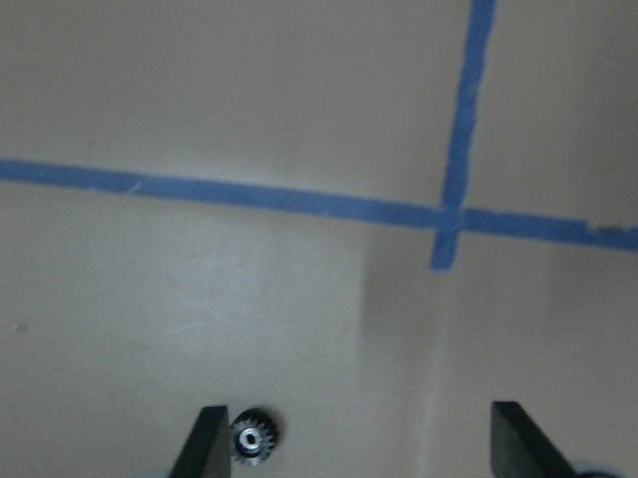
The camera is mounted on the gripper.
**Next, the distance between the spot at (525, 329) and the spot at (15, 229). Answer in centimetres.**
23.6

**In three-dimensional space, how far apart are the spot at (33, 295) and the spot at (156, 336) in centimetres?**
6.4

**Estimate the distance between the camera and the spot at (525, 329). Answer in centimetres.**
22.0

